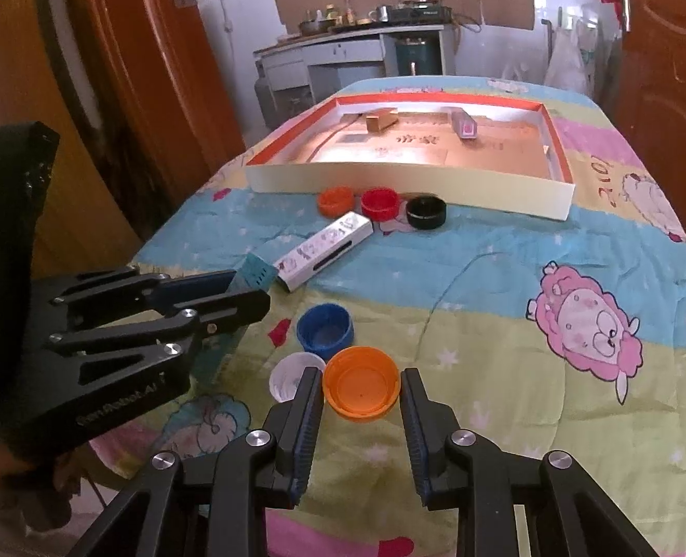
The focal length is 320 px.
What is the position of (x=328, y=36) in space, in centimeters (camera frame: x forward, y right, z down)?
(143.3, -10.5, -137.2)

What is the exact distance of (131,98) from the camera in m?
0.266

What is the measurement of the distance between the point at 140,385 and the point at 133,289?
0.080 m

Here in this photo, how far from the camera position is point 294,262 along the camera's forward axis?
21.6 cm

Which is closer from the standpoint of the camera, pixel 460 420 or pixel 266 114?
pixel 460 420

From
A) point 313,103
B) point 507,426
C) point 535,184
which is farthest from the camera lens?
point 313,103

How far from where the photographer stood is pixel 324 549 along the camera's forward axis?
100 millimetres

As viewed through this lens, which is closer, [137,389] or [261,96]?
[137,389]

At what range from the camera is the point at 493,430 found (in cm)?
12.1

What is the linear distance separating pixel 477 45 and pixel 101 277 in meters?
2.194

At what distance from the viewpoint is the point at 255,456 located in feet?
0.233

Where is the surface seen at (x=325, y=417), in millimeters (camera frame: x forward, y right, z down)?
(146, -9, 67)

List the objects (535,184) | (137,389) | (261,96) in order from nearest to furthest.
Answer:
(137,389), (535,184), (261,96)

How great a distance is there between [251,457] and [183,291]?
0.382 ft

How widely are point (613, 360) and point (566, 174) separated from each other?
6.08 inches

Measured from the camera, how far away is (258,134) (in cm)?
256.5

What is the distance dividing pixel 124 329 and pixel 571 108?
63.7 centimetres

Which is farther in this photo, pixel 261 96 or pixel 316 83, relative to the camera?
pixel 261 96

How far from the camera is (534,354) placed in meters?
0.141

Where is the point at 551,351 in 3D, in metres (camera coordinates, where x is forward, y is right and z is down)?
(0.139, 0.109, 0.037)

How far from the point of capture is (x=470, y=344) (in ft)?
0.508

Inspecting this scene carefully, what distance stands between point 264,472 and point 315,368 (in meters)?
0.051

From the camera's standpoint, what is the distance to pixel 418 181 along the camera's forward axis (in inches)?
9.44
